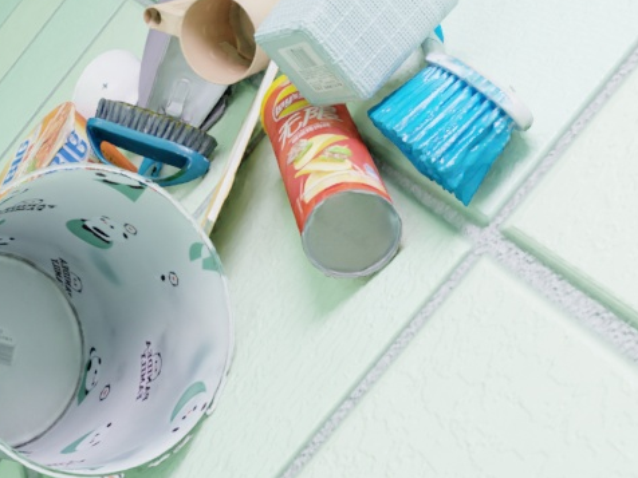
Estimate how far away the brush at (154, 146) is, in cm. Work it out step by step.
Opposite edges: (93, 116), (208, 171)
Physical size across the line of sight ≈ 12.7 cm
Apparent size = √((208 - 93)² + (171 - 116)²) = 127 px
Focal length ≈ 1230 px
Depth = focal length · physical size / apparent size = 1230 · 12.7 / 127 = 123.0 cm
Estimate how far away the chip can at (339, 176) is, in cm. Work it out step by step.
Opposite edges: (279, 74), (369, 276)
Physical size across the line of sight ≈ 16.6 cm
Apparent size = √((369 - 279)² + (276 - 74)²) = 221 px
Depth = focal length · physical size / apparent size = 1230 · 16.6 / 221 = 92.4 cm
